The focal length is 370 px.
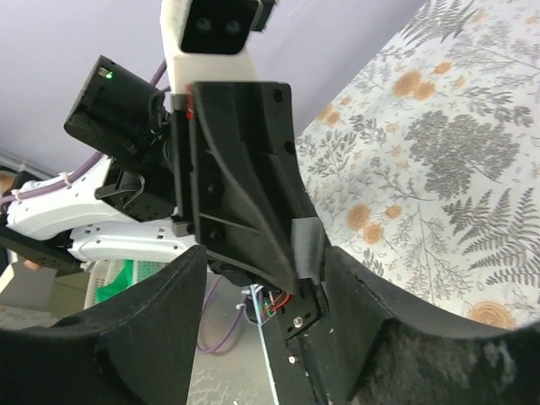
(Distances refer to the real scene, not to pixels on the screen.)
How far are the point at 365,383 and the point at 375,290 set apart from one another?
22mm

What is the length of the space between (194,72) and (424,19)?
0.517 meters

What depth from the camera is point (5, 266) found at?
612 millimetres

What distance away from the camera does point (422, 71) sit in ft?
1.773

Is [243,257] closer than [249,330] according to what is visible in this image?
Yes

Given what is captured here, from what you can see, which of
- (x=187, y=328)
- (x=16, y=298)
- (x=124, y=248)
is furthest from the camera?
(x=16, y=298)

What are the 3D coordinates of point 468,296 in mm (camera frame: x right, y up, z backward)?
(198, -94, -363)

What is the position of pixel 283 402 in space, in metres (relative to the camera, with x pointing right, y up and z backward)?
(0.017, -0.261, -0.469)

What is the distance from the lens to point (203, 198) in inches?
8.64

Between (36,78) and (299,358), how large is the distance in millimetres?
604

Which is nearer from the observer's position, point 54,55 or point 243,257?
point 243,257

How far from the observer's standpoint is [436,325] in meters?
0.068

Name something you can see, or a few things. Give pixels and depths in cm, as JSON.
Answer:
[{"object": "strip", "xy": [306, 246], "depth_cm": 18.5}]

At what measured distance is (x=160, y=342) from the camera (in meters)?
0.085

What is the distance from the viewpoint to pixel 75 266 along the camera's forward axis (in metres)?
0.483

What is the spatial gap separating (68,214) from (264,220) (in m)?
0.307

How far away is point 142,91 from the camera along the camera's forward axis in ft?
0.864

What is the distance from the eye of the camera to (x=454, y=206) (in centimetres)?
41.4
